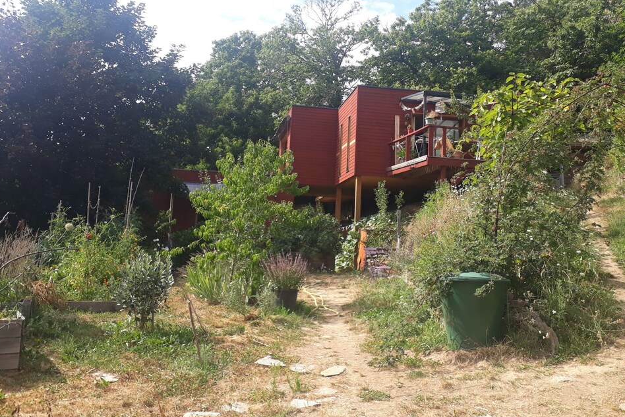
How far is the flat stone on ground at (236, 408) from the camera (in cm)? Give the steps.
Opposite edges: (221, 408), (248, 408)
Physical span: about 21.4 cm
Span in the image = 248 - 221 = 27 px
Focal length: about 590 px
Distance from the camera = focal length * physical span / span in the image = 590 * 21.4 / 27 = 467.6 cm
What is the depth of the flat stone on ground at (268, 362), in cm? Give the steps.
Opposite edges: (255, 363), (284, 363)
Physical span: about 31.1 cm
Span in the image = 284 - 255 = 29 px
Distance from the camera = focal length * physical span / span in the image = 590 * 31.1 / 29 = 632.7 cm
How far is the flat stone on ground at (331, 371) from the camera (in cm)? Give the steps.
Opposite edges: (320, 373), (345, 369)
Physical span: about 25.8 cm
Span in the image = sqrt((345 - 320)^2 + (373 - 369)^2) = 25 px
Distance from the camera = focal length * physical span / span in the image = 590 * 25.8 / 25 = 608.9 cm
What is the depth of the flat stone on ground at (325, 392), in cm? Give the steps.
Opposite edges: (314, 391), (337, 391)
Physical span: about 20.6 cm
Span in the image = 337 - 314 = 23 px
Distance from the camera = focal length * physical span / span in the image = 590 * 20.6 / 23 = 528.4 cm
